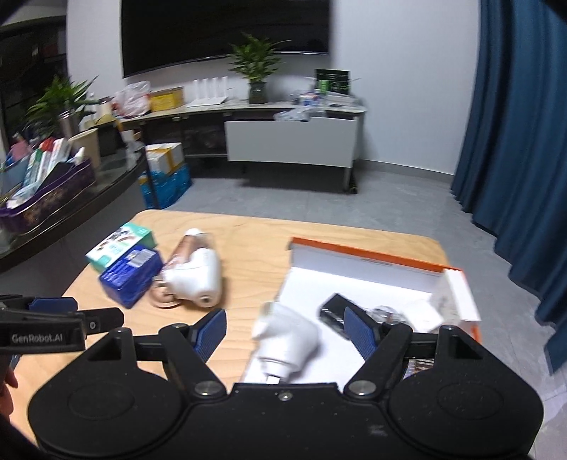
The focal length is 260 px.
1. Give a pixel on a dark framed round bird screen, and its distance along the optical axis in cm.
I can't see the dark framed round bird screen here.
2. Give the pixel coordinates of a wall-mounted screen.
column 226, row 32
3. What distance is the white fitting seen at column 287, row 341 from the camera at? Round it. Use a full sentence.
The range from the camera to the white fitting seen at column 287, row 341 is 22 centimeters.
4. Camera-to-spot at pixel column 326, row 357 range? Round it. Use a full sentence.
The range from the camera to the spot at pixel column 326, row 357 is 24 centimeters.
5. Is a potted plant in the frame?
Yes.
